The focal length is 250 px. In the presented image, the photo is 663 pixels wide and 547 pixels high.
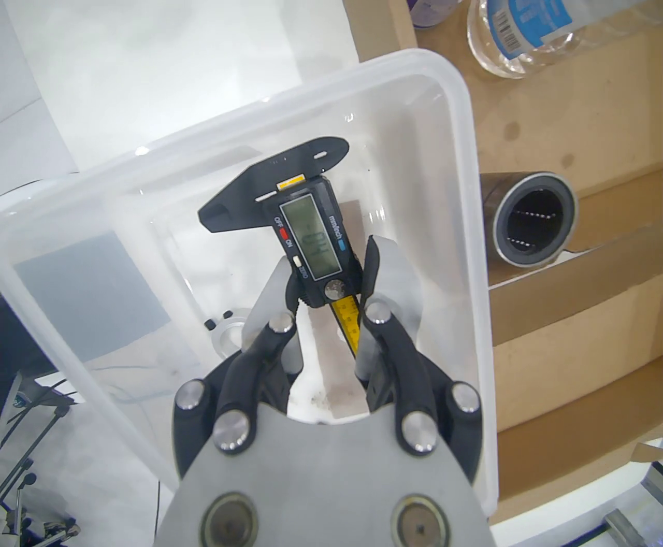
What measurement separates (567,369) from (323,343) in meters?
0.281

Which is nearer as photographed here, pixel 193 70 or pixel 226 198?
pixel 226 198

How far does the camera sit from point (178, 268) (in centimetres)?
19.1

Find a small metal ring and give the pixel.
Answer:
(229, 339)

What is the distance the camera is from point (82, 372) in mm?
108

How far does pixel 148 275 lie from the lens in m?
0.191

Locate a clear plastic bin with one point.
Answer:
(466, 155)

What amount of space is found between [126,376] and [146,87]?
7.03 inches

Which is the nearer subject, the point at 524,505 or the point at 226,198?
the point at 226,198

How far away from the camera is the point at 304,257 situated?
0.367 feet

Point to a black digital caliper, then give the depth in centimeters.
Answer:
[310, 243], 11.0 centimeters

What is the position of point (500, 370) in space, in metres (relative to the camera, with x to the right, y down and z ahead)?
(0.178, 0.111, 0.251)

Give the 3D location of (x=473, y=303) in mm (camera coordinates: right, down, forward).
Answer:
(65, 18, 110)

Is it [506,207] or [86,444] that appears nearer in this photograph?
[506,207]

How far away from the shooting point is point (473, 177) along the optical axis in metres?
0.091

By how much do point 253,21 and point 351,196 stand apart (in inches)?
4.90

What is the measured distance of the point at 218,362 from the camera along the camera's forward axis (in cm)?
22.3

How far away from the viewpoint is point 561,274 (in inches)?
7.81

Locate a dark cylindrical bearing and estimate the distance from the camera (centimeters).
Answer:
[533, 219], 13.9 centimeters

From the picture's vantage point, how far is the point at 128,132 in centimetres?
15.7
